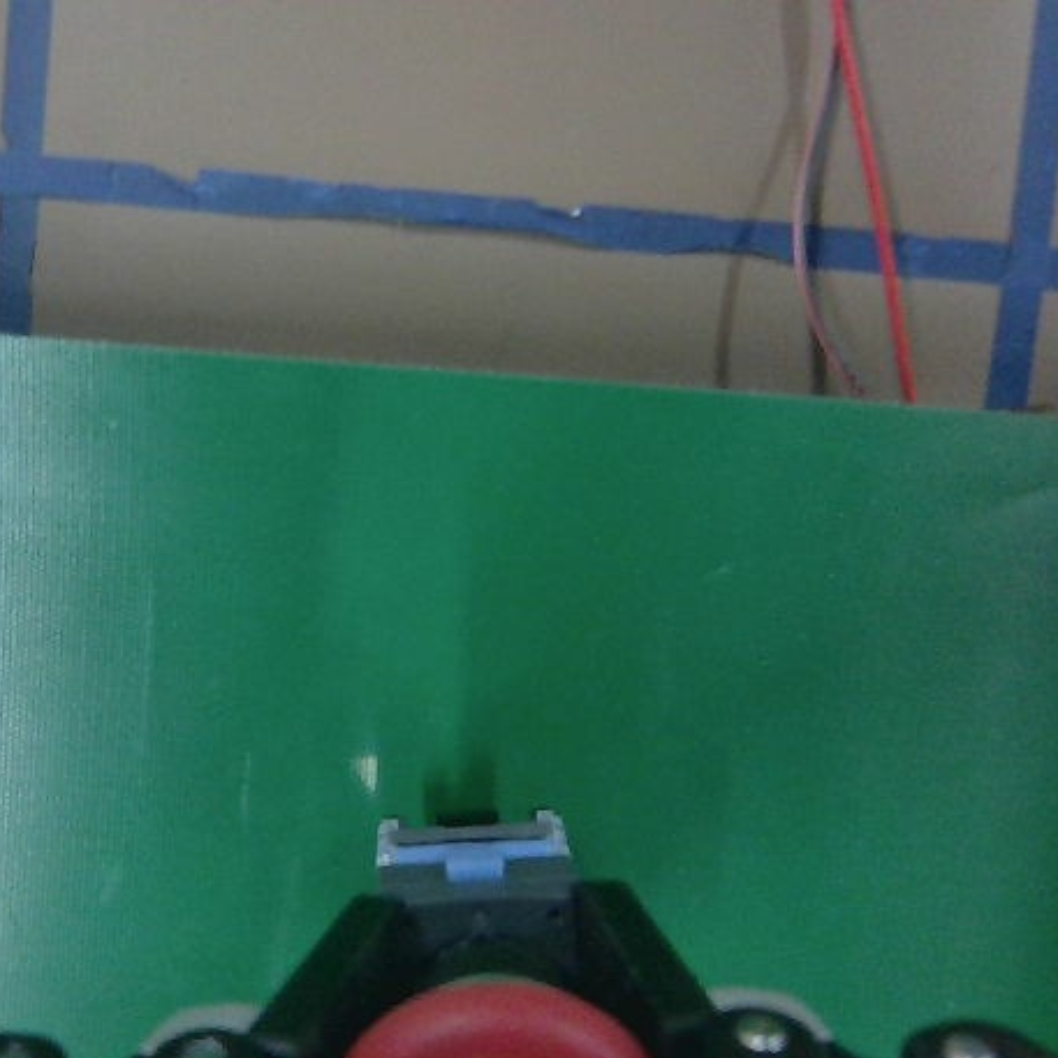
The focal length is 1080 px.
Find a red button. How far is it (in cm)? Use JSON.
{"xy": [468, 1047], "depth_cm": 12.3}
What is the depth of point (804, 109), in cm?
24.9
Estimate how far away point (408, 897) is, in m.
0.156
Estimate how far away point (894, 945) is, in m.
0.198
